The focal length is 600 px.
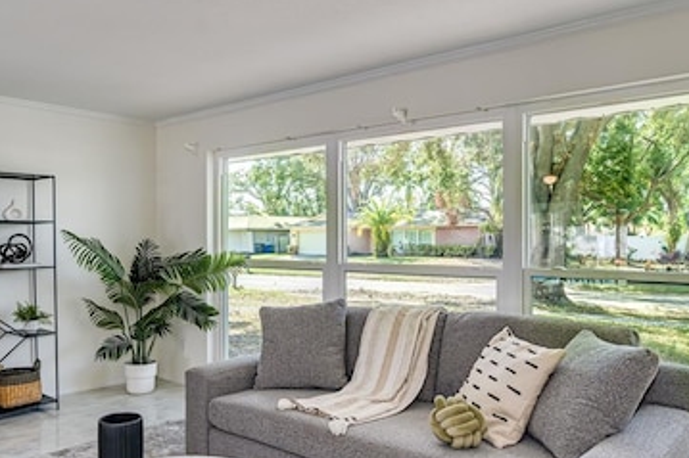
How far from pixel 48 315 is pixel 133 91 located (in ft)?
6.28

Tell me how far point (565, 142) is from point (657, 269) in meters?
0.80

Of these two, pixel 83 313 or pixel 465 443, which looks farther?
pixel 83 313

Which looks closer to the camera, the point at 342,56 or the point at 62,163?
the point at 342,56

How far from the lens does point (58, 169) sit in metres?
4.84

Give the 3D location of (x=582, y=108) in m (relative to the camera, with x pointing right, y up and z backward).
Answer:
(1.24, 0.63, -3.27)

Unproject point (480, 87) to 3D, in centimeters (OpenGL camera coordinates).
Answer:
(78, 82, -355)

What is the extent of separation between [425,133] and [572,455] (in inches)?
86.4

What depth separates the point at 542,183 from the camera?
341 centimetres

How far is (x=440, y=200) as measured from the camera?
3838 millimetres

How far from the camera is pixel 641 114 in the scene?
313cm

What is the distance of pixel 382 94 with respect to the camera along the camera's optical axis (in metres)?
3.99

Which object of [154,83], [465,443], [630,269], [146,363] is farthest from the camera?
[146,363]

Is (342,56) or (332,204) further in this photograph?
(332,204)

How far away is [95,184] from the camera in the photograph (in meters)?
5.09

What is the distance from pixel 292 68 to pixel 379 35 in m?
0.79

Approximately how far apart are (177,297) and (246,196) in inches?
39.8

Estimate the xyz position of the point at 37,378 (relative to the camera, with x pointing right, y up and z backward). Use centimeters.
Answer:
(-229, -111, -431)

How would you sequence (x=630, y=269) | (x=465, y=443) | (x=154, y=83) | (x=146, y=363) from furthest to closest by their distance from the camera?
(x=146, y=363)
(x=154, y=83)
(x=630, y=269)
(x=465, y=443)

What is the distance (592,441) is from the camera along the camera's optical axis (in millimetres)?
2223

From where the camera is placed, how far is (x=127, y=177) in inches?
210

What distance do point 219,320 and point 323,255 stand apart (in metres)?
1.26

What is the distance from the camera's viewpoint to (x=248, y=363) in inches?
134
